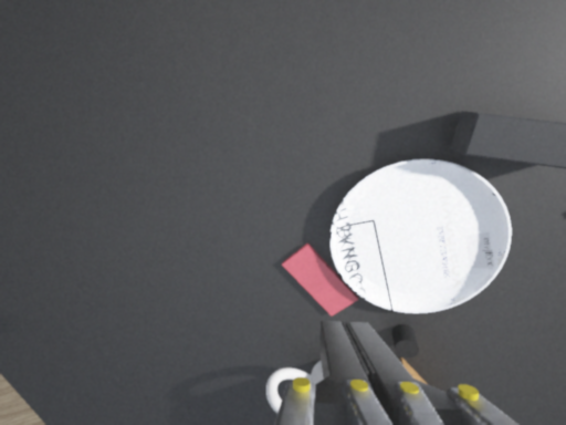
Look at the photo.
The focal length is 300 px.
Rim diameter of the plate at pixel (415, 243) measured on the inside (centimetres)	13 cm
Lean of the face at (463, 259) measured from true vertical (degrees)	90 degrees
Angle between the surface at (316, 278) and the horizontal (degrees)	0 degrees
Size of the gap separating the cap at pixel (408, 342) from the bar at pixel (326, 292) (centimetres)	5 cm
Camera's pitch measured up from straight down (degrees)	23 degrees
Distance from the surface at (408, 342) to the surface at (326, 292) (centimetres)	8 cm
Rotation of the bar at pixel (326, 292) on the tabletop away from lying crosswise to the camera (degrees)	46 degrees
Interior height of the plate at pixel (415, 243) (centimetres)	1 cm
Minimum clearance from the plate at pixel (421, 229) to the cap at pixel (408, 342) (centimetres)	2 cm
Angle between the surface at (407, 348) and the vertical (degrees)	90 degrees
